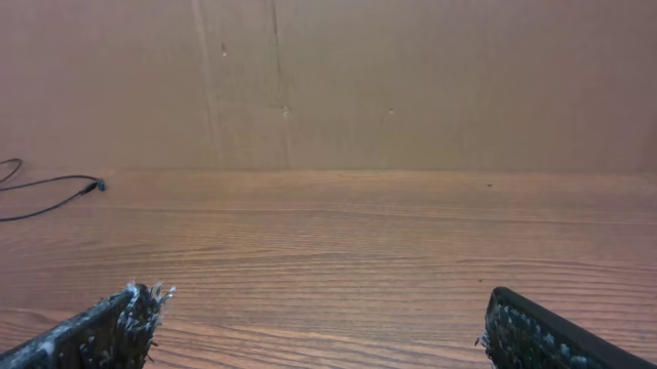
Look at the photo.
**From the camera, how far is the surface at x=144, y=191? A rough figure will do. Reply in plain English.**
It's 0.61 m away.

**Judge whether the surface at x=346, y=215 lies more than 0.3 m away from the camera.**
yes

**Is the surface at x=630, y=242 in front of the surface at x=129, y=222, as seen from the camera?**
yes

**Would you say the surface at x=469, y=147 sits under 0.3 m away from the camera?**
no

**Give the depth of the surface at x=283, y=53 relative to the camera. A rough figure will do. Reply in plain English.**
0.57 m, roughly.

**If you stretched a string from the brown cardboard wall located at x=412, y=83 straight to the surface at x=144, y=191, how long would it be? A rough figure will do. Reply in plain English.**
Approximately 0.51 m.

**Which one is more distant from the lens: the brown cardboard wall located at x=412, y=83 or the surface at x=559, y=297? Reply in plain English.**
Probably the brown cardboard wall located at x=412, y=83.

